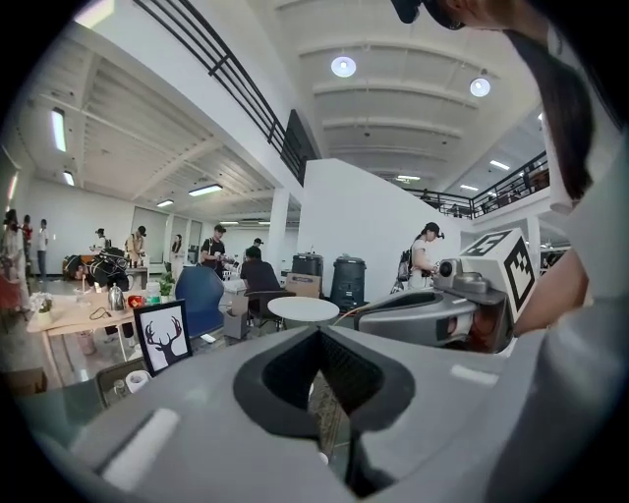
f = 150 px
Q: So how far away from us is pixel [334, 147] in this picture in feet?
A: 16.3 feet or so.
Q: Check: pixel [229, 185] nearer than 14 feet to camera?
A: Yes.
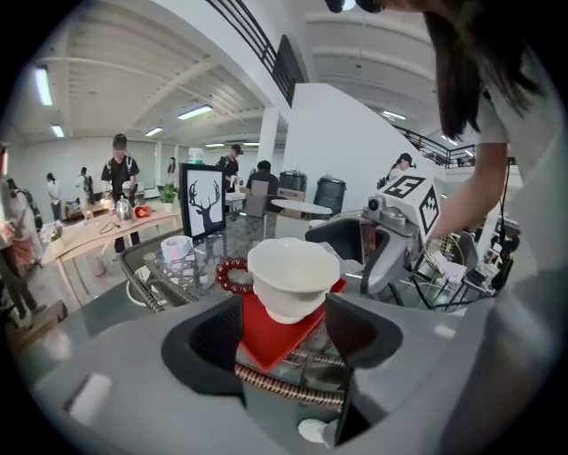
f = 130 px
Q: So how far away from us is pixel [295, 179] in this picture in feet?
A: 8.5 feet or so.
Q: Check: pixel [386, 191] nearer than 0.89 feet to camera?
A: Yes.
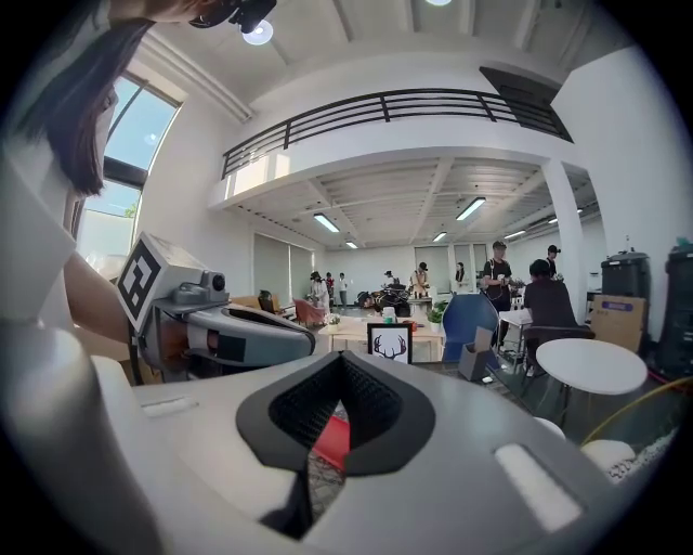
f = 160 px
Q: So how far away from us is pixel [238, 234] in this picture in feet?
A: 10.1 feet or so.
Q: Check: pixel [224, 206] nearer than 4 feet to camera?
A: No.
